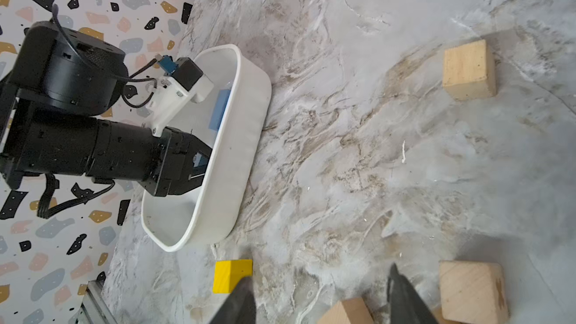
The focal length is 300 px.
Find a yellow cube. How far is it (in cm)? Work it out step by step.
Position in the image: (231, 270)
Edge pixels: (214, 276), (248, 276)
Size in pixels = 248 − 214 = 34 px
Real size ≈ 3.7 cm
Depth = focal length × real size ÷ size in pixels = 300 × 3.7 ÷ 34 = 32.6 cm
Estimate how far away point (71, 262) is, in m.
0.63
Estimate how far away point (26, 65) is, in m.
0.24
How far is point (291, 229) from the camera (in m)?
0.31
